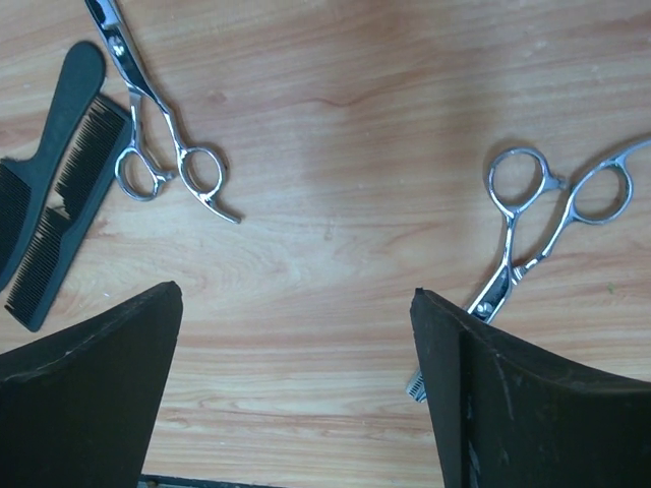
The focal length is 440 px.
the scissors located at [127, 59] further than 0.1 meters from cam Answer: yes
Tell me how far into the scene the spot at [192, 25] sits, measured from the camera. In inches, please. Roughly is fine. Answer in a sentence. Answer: In this image, the depth of the spot at [192, 25] is roughly 7 inches.
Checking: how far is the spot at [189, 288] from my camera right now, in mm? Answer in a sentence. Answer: The range from the camera to the spot at [189, 288] is 250 millimeters.
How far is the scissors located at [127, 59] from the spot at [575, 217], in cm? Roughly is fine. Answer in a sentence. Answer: The distance from the scissors located at [127, 59] to the spot at [575, 217] is 21 centimeters.
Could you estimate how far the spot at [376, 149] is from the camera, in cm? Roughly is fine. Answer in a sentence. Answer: The depth of the spot at [376, 149] is 20 centimeters.
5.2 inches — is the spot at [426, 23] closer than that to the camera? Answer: no
